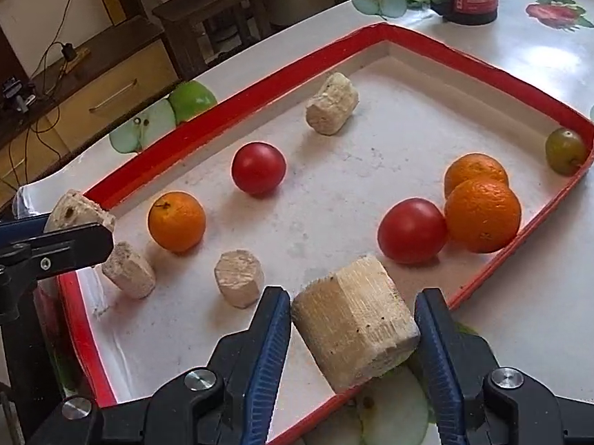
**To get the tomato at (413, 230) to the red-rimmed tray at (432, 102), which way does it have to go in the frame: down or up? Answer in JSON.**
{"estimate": "up"}

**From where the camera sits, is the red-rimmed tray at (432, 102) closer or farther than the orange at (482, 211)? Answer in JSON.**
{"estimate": "farther"}

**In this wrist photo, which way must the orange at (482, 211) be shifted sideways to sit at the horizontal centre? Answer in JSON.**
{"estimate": "left"}

